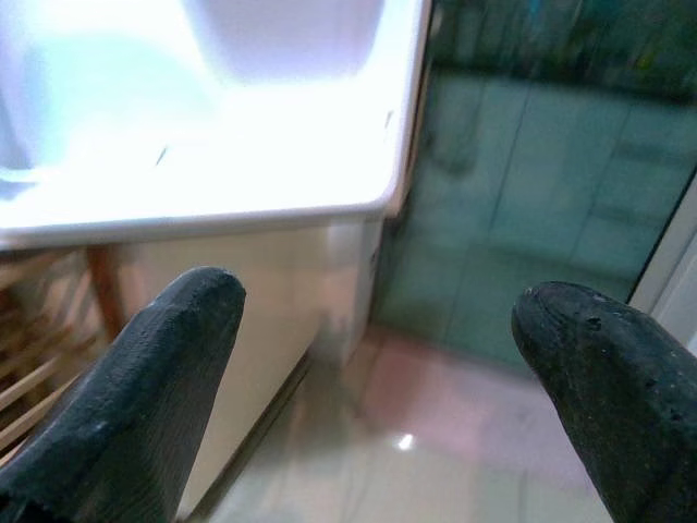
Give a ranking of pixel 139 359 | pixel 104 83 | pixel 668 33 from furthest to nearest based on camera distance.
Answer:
pixel 668 33 > pixel 104 83 > pixel 139 359

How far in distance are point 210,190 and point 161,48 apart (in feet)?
0.288

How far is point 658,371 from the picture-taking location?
63mm

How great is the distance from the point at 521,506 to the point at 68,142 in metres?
0.989

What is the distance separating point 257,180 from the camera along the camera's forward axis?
0.960ft

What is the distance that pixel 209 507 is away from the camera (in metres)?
0.821

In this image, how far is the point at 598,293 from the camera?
0.085 meters

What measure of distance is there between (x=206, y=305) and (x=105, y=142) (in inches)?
10.17

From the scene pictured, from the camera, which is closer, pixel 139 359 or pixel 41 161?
pixel 139 359

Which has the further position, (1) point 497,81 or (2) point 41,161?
(1) point 497,81

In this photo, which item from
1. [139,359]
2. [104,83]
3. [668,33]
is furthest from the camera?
[668,33]

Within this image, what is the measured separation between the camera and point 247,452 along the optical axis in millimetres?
909

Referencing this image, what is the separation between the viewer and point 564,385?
83 millimetres

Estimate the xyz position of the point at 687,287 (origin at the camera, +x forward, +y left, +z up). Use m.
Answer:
(0.949, -0.734, -0.067)

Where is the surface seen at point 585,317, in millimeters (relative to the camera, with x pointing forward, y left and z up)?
(78, -42, -11)

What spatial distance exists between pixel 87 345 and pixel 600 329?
1.804 feet

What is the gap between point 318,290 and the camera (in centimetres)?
94.9

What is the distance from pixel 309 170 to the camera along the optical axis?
29.3 centimetres

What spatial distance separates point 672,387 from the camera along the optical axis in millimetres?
61

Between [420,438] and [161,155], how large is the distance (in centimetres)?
89.1

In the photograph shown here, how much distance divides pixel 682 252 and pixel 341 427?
845 millimetres

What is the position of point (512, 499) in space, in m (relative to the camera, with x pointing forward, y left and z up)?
(0.898, -0.337, -0.497)
